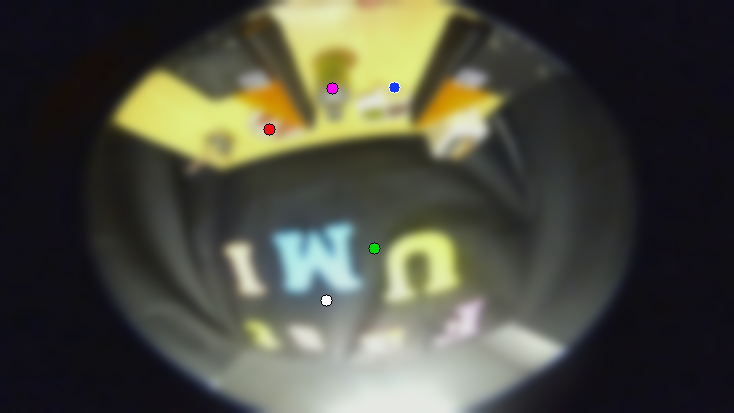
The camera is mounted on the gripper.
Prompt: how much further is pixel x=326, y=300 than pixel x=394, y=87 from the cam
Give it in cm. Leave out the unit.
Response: 27.2

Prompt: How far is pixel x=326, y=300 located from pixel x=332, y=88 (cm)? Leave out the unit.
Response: 81.6

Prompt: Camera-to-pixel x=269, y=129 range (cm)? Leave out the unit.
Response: 47.8

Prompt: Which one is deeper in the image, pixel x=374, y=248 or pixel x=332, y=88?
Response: pixel x=374, y=248

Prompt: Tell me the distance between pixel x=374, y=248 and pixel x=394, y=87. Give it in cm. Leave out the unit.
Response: 61.0

